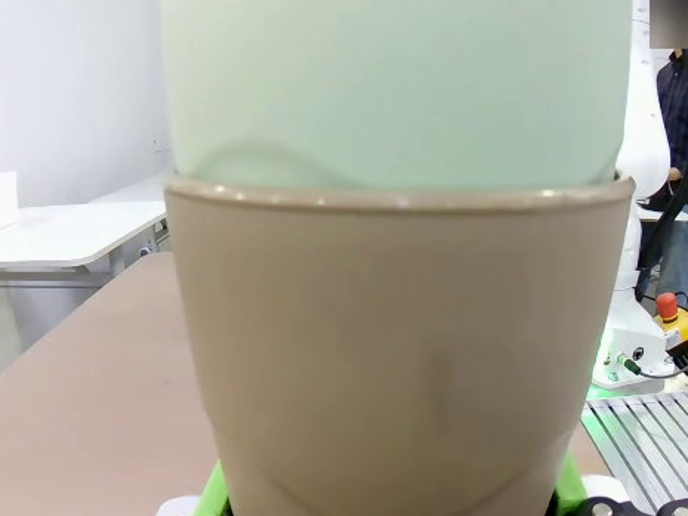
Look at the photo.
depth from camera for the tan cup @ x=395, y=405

68 mm

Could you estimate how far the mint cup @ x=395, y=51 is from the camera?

58 mm

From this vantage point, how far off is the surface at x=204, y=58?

65 mm

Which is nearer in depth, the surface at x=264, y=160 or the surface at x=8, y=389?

the surface at x=264, y=160

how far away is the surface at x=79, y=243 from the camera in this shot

1088 mm

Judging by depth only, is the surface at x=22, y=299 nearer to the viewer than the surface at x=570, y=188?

no

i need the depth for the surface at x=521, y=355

68 mm

